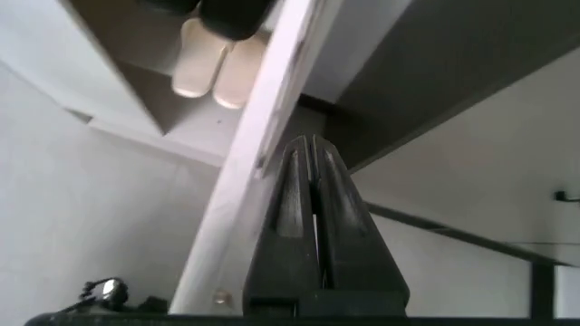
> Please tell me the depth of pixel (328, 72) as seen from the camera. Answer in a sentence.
I'd say 852 millimeters.
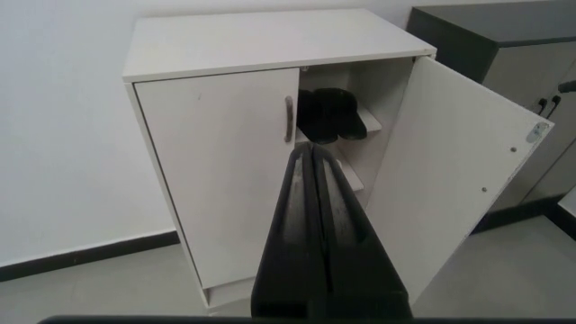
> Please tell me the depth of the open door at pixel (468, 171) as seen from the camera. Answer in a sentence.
I'd say 458 millimeters.
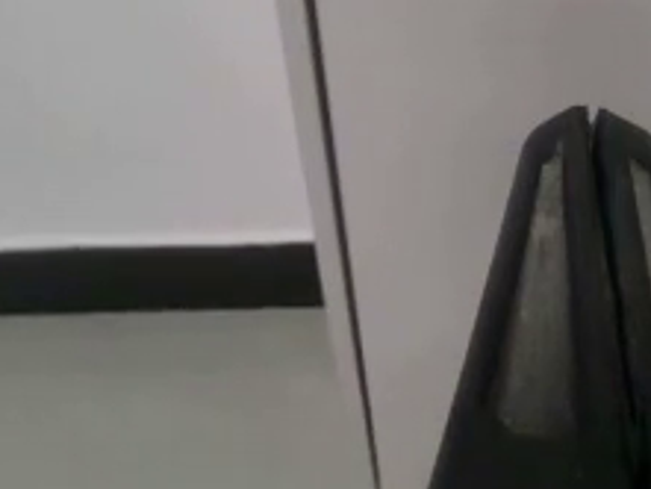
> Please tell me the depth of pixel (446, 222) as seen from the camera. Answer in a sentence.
I'd say 343 millimeters.
